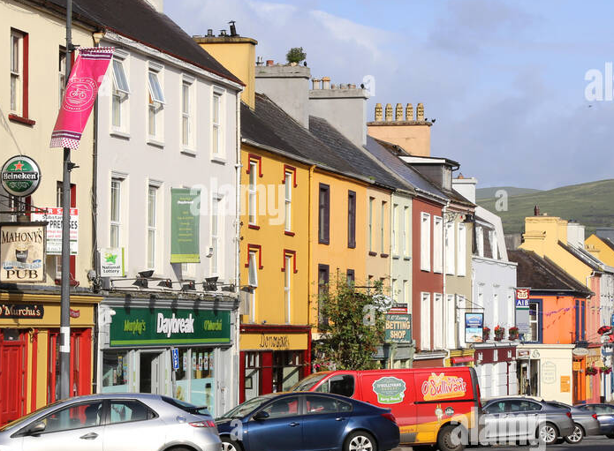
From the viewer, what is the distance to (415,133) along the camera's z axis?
6830cm

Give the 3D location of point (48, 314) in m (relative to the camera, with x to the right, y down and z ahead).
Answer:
(-5.88, 2.03, 30.88)

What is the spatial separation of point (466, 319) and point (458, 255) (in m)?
3.42

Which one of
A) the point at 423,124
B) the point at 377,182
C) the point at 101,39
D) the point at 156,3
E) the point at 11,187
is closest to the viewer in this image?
the point at 11,187

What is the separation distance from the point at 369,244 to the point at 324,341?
295 inches

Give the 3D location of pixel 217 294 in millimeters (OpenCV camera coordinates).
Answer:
(-2645, 2044, 40552)

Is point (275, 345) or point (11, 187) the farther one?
point (275, 345)

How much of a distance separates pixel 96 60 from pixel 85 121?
55.7 inches

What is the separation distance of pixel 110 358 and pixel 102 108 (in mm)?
6360

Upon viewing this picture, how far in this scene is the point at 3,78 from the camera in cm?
2942

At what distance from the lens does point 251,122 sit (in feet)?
151

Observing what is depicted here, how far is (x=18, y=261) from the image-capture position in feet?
92.8

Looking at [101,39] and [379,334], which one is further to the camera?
[379,334]

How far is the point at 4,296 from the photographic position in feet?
93.7

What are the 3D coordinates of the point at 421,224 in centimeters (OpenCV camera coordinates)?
(502, -4, 6043)

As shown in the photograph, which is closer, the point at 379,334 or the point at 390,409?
the point at 390,409

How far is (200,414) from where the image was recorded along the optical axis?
2226cm

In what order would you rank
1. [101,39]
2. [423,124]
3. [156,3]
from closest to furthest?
[101,39], [156,3], [423,124]

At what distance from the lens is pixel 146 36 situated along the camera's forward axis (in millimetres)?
37518

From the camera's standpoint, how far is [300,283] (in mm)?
47434

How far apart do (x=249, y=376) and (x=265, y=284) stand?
10.0 ft

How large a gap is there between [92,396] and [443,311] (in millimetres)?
42848

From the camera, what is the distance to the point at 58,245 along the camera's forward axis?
96.1 feet
